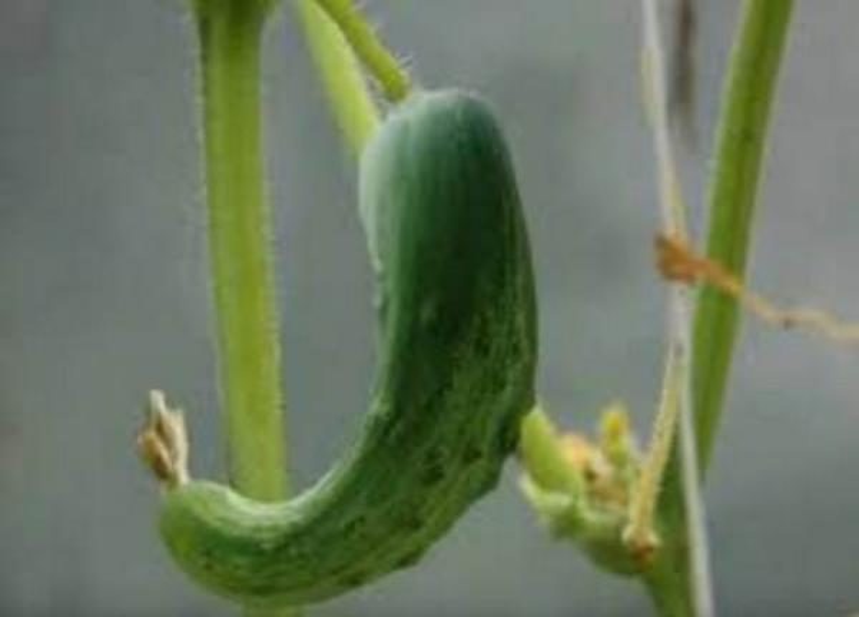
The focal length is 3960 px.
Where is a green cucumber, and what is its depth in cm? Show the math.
Location: (414, 387)
Opposite edges: (294, 601), (500, 129)
Span in the image = sqrt((500 - 294)^2 + (601 - 129)^2) = 515 px
Physical span ≈ 9.3 cm
Distance from the camera = focal length * physical span / span in the image = 3960 * 9.3 / 515 = 71.5 cm
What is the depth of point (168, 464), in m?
0.756
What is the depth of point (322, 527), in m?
0.726
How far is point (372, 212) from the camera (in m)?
0.709
